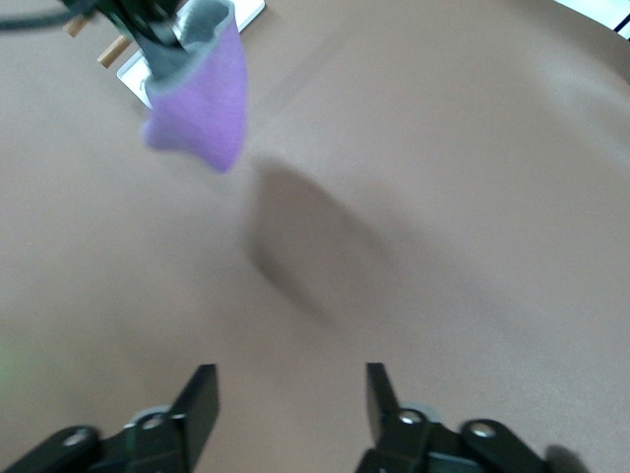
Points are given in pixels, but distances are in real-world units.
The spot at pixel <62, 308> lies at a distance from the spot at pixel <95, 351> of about 8.3 centimetres.
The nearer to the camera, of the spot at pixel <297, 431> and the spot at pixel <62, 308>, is the spot at pixel <297, 431>.
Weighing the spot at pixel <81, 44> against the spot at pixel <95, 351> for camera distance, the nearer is the spot at pixel <95, 351>.
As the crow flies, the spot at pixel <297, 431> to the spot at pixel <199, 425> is 34.0 centimetres.
